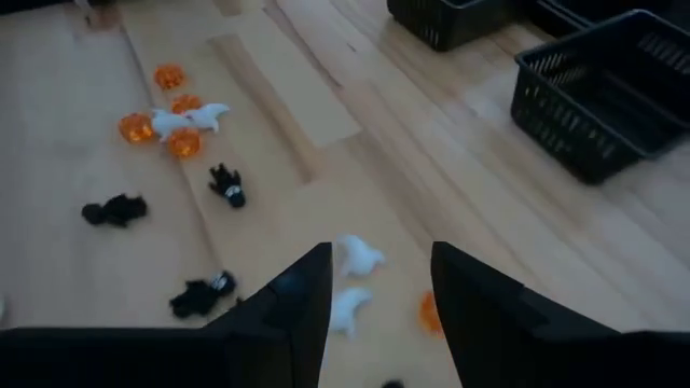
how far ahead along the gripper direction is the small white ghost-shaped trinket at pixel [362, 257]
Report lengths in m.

About 0.087 metres.

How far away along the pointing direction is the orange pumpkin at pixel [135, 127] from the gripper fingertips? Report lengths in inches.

About 6.5 inches.

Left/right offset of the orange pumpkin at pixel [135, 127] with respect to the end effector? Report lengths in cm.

17.1 centimetres left.

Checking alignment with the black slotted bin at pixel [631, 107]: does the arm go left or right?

Right.

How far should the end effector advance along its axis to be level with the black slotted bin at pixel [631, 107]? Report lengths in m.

About 0.224 metres.

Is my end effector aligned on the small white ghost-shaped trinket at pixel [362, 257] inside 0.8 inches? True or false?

False.

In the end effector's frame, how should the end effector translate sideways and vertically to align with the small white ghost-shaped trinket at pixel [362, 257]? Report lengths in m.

0.002 metres left and 0.052 metres down.

